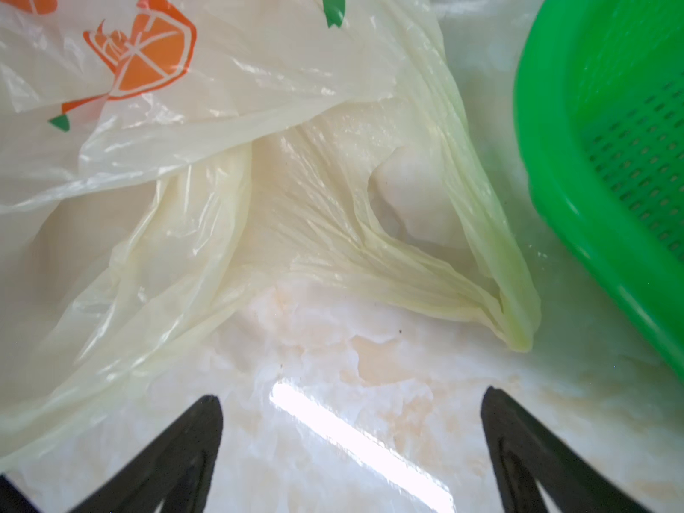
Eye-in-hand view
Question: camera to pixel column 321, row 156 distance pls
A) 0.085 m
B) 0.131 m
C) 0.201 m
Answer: C)

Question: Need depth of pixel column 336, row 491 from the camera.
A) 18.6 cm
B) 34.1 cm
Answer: A)

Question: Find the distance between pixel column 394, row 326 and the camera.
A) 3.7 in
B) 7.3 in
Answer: B)

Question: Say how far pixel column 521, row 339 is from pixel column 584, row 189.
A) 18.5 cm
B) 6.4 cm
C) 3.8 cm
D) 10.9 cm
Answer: D)

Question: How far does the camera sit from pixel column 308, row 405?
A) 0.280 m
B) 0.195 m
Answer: B)

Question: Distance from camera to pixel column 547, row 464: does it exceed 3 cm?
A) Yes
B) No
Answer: A)

